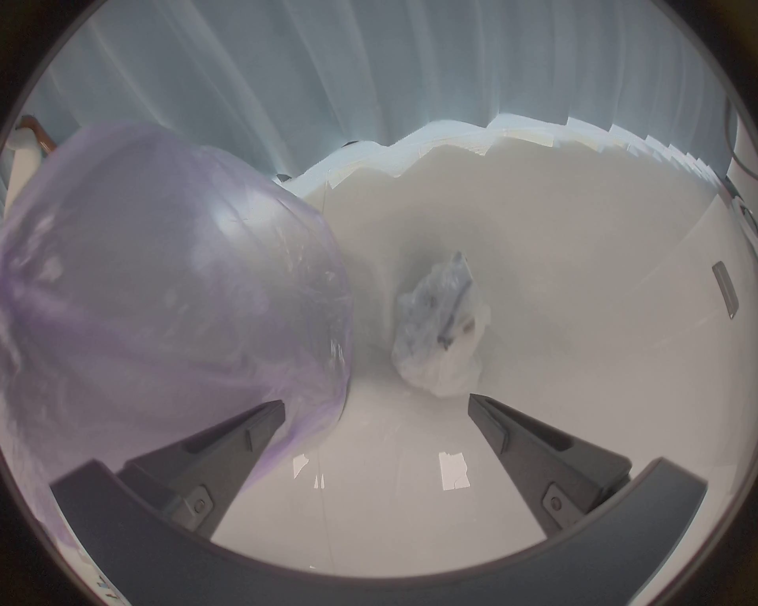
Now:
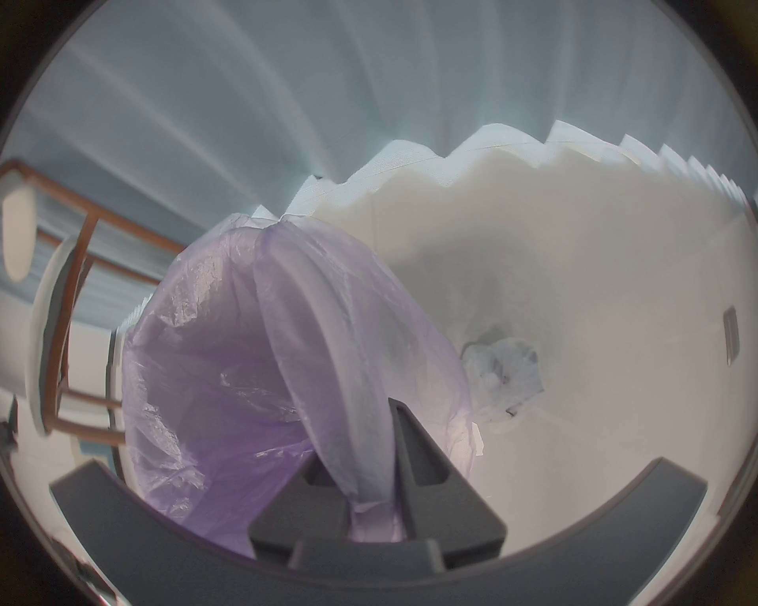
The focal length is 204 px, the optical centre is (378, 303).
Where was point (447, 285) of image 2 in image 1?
[380, 241]
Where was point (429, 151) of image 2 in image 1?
[378, 145]
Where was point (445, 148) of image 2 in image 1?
[389, 138]
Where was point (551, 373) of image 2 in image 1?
[508, 319]
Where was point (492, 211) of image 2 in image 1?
[430, 180]
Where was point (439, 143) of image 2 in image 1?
[382, 134]
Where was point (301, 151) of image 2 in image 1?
[268, 151]
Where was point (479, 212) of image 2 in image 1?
[417, 182]
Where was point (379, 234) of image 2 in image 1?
[323, 211]
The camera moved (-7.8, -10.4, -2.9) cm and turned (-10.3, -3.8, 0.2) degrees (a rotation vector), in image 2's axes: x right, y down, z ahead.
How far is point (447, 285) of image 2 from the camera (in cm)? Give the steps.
Same point in image 1: (380, 241)
Lens distortion: small
With the camera's turn undone = (380, 241) rotated by (10.3, 3.8, -0.2) degrees = (394, 198)
Disparity in y = 198 - 285 = -87 px
Pixels from centre = 198 - 303 = -105 px
Depth = (focal length * move down - pixels from centre * move ahead) / disparity = (204 * (-10.4) - (-105) * (-2.9)) / (-87) = (-2121.6 - 304.5) / (-87) = -2426.1 / (-87) = 27.9 cm
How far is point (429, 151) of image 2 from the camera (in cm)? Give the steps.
Same point in image 1: (378, 145)
Lens distortion: too large to triangulate
Depth by eye ~ 33.1 cm
